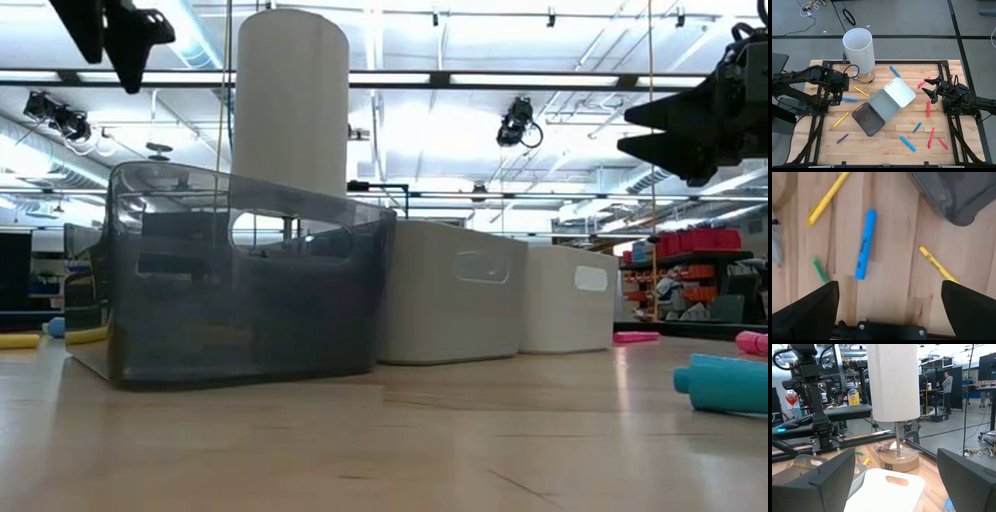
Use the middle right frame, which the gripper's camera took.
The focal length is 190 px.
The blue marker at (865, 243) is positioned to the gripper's left.
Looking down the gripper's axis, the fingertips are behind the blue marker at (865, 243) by 21.5 centimetres.
